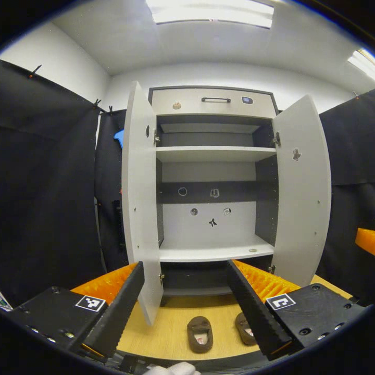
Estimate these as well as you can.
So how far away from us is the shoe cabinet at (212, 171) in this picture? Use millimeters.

About 878 mm

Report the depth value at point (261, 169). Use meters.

About 0.784 m

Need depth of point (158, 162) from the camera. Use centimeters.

About 75.2 cm

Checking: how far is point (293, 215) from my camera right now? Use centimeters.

About 47.9 cm

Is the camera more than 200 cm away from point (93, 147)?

No

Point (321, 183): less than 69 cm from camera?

Yes

